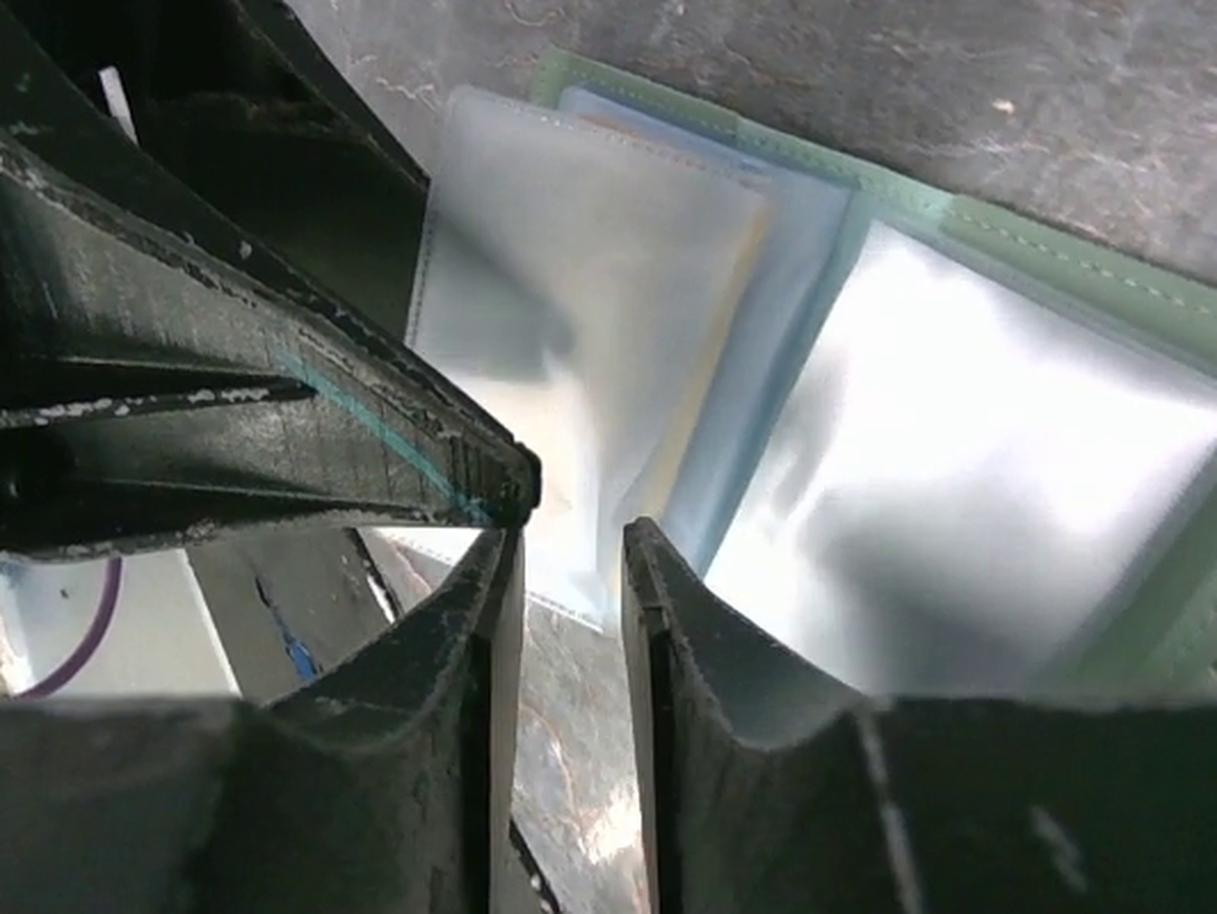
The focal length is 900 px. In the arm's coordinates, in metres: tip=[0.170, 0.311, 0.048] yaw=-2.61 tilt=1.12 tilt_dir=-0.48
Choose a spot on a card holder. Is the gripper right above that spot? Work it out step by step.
Card holder: pixel (1197, 570)
Going straight down, the gripper lands at: (712, 516)
Gap right in the picture ≈ 0.081 m
Gap up in the picture ≈ 0.000 m
Picture right, in the arm's axes = (cos(yaw), sin(yaw)) = (cos(-2.61), sin(-2.61)) = (-0.862, -0.507)
Picture up, in the arm's axes = (-sin(yaw), cos(yaw)) = (0.507, -0.862)
Move = gap right × picture right + gap up × picture up = 0.081 × (-0.862, -0.507) + 0.000 × (0.507, -0.862) = (-0.070, -0.041) m
Target = tip + move = (0.170, 0.311) + (-0.070, -0.041) = (0.100, 0.270) m
Distance to move = √((-0.070)² + (-0.041)²) = 0.081 m
Lined up (within 0.02 m)? 0.081 ≥ 0.02, so no
